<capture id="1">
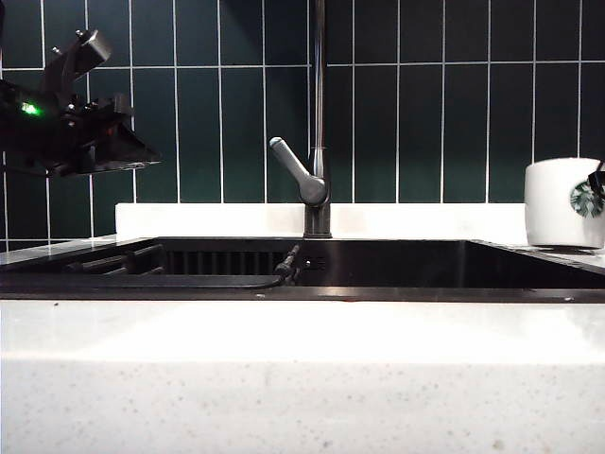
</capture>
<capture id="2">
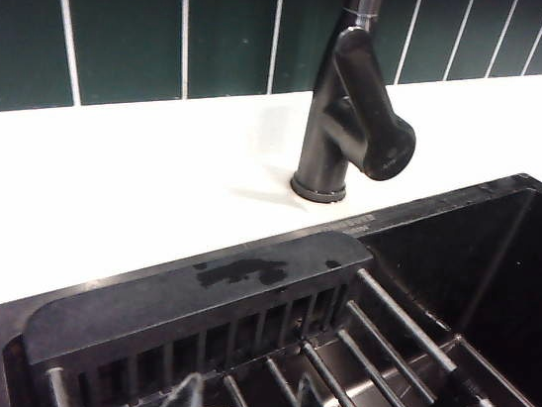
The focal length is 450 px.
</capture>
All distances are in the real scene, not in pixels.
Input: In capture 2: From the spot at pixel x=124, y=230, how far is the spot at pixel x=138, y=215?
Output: Roughly 1.8 centimeters.
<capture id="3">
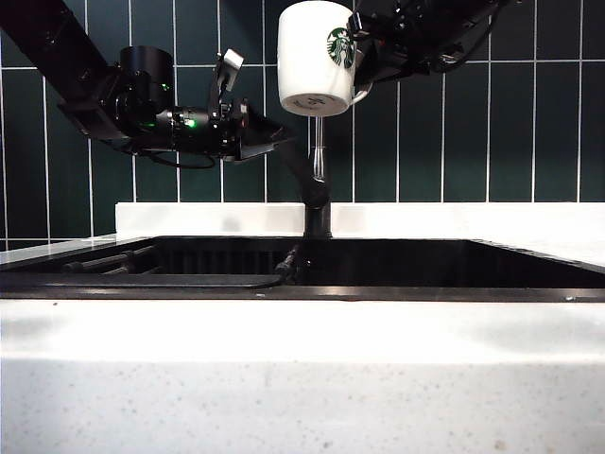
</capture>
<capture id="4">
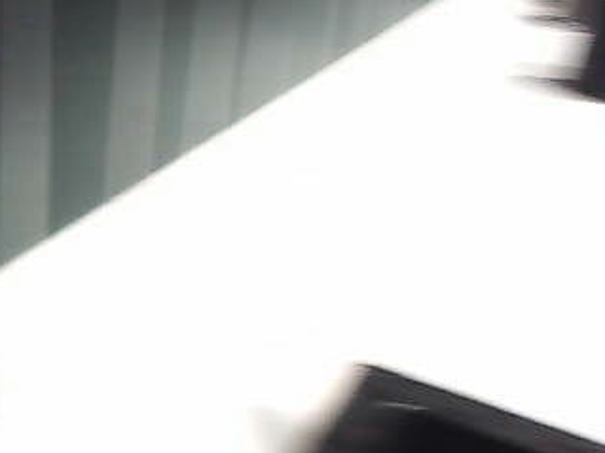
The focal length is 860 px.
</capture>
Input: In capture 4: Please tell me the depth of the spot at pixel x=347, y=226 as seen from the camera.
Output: About 56.6 centimeters from the camera.
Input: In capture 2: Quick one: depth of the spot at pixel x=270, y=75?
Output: The spot at pixel x=270, y=75 sits about 38.3 centimeters away.
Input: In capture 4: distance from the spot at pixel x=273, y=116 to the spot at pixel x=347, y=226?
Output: My estimate is 9.4 centimeters.
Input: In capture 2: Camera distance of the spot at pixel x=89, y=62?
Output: 30.9 centimeters from the camera.
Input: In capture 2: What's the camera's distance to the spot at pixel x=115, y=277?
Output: That's 26.4 centimeters.
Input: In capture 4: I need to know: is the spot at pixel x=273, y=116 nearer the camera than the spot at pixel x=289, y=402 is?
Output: no
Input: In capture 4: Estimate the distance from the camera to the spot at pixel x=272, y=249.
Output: Maybe 52.0 centimeters.
